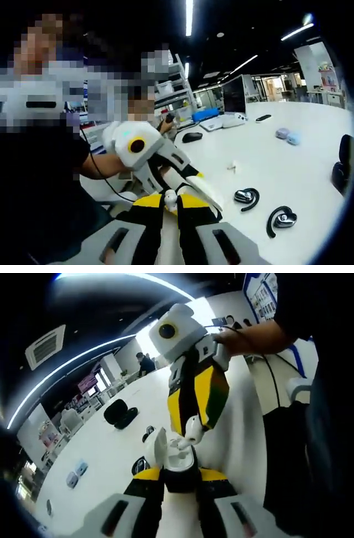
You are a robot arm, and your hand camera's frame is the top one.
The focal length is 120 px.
How do the surface at (205,138) and the earbud at (169,197) compare, which is closer to the camera?
Options: the earbud at (169,197) | the surface at (205,138)
the earbud at (169,197)
How do the surface at (98,124) and the surface at (265,160) compare, which is closer to the camera?
Options: the surface at (265,160) | the surface at (98,124)
the surface at (265,160)
How do the surface at (192,120) and the surface at (267,123) compare, which is closer to the camera?
Options: the surface at (267,123) | the surface at (192,120)
the surface at (267,123)
depth of the surface at (203,153)
Options: 65.0 cm | 116.9 cm | 36.1 cm
36.1 cm
What's the 3D distance the surface at (120,200) to the earbud at (169,197)?
Options: 37.9 cm | 19.8 cm
37.9 cm
How far are the surface at (267,123) and the surface at (98,124) from each other?
Options: 127.5 cm | 253.6 cm | 179.8 cm | 357.6 cm
179.8 cm
Estimate depth: the surface at (120,200).
Options: 75.6 cm | 38.1 cm | 150.2 cm
38.1 cm
